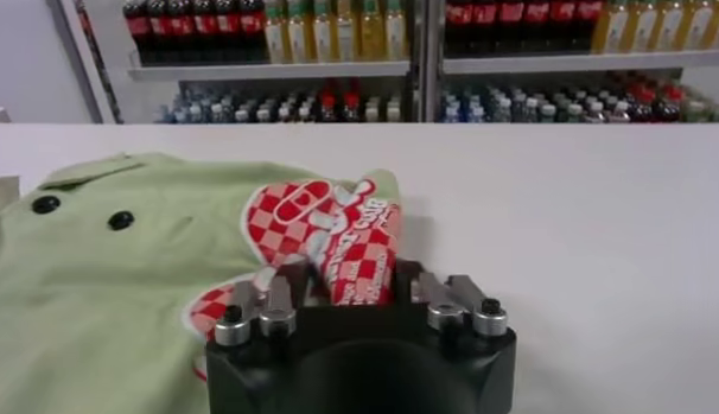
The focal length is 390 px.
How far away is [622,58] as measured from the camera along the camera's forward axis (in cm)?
108.7

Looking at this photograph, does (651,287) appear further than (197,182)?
No

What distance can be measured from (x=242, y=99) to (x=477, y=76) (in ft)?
2.804

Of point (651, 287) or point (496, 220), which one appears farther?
point (496, 220)

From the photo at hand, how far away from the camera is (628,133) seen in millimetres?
409

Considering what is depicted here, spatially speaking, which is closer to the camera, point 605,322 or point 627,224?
point 605,322

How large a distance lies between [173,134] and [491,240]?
1.173 feet

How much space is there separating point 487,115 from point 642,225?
3.425 feet

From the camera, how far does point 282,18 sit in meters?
1.180

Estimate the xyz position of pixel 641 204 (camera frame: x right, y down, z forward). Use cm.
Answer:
(22.4, -0.2, 30.4)

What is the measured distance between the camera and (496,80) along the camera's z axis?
1.368 m

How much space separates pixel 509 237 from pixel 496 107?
1.063m

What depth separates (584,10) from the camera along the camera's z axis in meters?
1.081

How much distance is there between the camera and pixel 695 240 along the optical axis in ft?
0.885

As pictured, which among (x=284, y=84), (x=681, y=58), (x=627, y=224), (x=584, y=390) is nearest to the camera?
(x=584, y=390)

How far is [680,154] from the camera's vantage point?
1.194ft

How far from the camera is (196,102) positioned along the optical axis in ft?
4.704

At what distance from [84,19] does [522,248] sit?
1360 mm

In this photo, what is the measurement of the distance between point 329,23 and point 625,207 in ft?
3.499

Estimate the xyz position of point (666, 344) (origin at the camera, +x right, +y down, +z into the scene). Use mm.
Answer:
(164, 74, 205)

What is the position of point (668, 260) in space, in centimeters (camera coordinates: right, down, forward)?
(20.6, 3.6, 25.5)

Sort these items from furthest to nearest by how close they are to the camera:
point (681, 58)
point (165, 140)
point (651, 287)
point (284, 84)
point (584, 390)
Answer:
point (284, 84) > point (681, 58) > point (165, 140) > point (651, 287) > point (584, 390)

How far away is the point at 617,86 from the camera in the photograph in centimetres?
128.8
